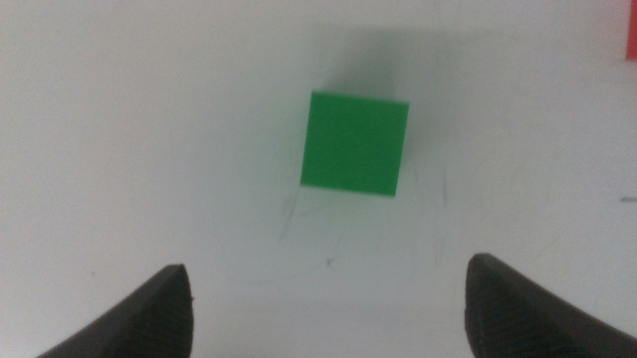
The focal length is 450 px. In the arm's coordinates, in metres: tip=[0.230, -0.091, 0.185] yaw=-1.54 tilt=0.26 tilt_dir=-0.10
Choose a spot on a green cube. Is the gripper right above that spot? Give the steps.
Green cube: at (356, 124)
Going straight down, the gripper lands at: (316, 202)
Error right in the image ≈ 0.020 m
Error up in the image ≈ 0.047 m
Image right, in the arm's axes = (cos(yaw), sin(yaw)) = (cos(-1.54), sin(-1.54)) = (0.031, -1.000)
Image up, in the arm's axes = (-sin(yaw), cos(yaw)) = (1.000, 0.031)
Move = error right × image right + error up × image up = 0.020 × (0.031, -1.000) + 0.047 × (1.000, 0.031) = (0.048, -0.019) m
Goal = tip + move = (0.230, -0.091) + (0.048, -0.019) = (0.278, -0.110) m
Length of the move = √(0.048² + (-0.019)²) = 0.052 m
Lined up (within 0.02 m)? 0.052 ≥ 0.02, so no
